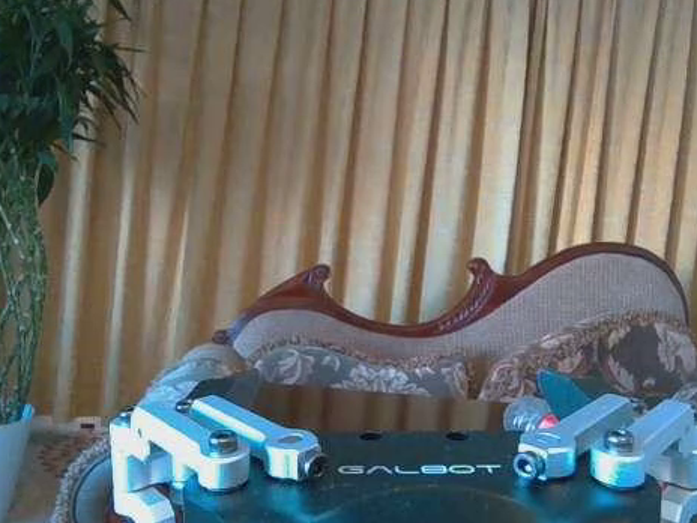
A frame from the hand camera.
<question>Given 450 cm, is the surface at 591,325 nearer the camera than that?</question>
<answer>Yes.</answer>
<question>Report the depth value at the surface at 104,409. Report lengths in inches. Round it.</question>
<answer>Roughly 100 in.</answer>
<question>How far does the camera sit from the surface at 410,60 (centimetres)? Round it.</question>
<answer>Roughly 256 cm.</answer>
